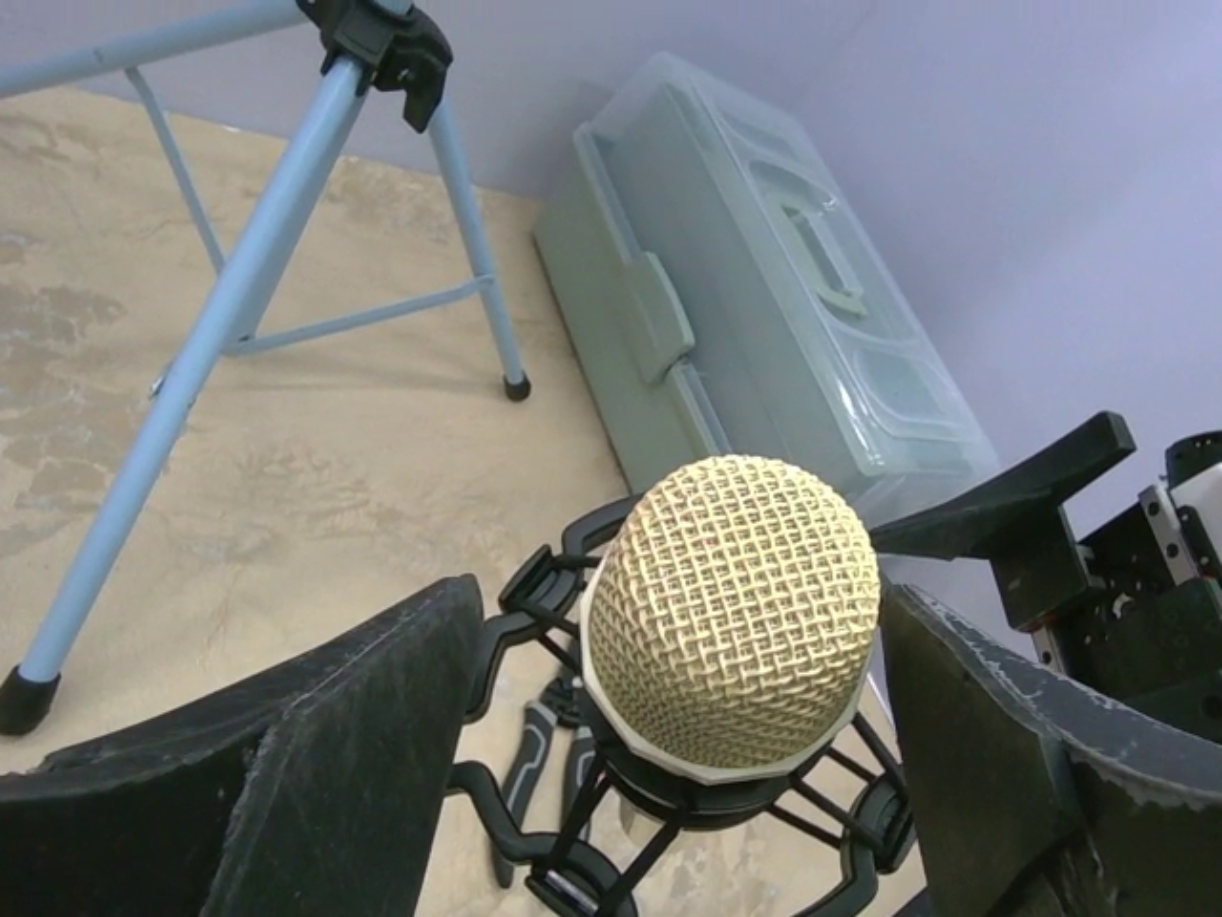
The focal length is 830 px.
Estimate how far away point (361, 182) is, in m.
0.664
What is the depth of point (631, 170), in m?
0.663
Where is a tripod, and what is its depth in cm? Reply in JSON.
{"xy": [386, 46], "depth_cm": 32.4}
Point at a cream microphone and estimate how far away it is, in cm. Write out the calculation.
Position in the image: (730, 600)
Endpoints: (693, 779), (759, 459)
Span in the image = √((759 - 693)² + (779 - 459)²) = 327 px
True span ≈ 5.1 cm
Depth = focal length × true span / span in the image = 830 × 5.1 / 327 = 12.9 cm
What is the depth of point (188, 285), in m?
0.510
